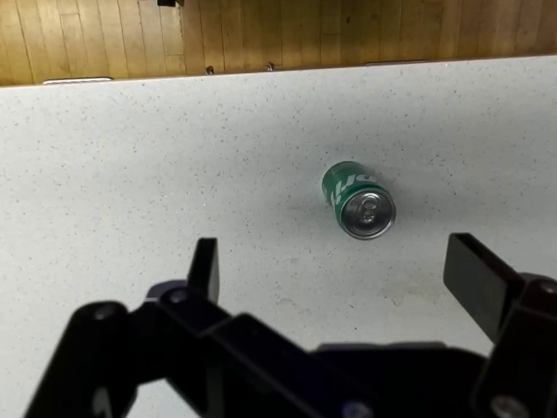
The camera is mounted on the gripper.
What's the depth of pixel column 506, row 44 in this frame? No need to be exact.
about 56 inches

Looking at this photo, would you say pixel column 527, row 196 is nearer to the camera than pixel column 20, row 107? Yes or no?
no

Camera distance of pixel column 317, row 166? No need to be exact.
about 20 inches

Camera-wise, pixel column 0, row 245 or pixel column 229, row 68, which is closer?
pixel column 0, row 245

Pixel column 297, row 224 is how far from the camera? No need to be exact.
about 21 inches

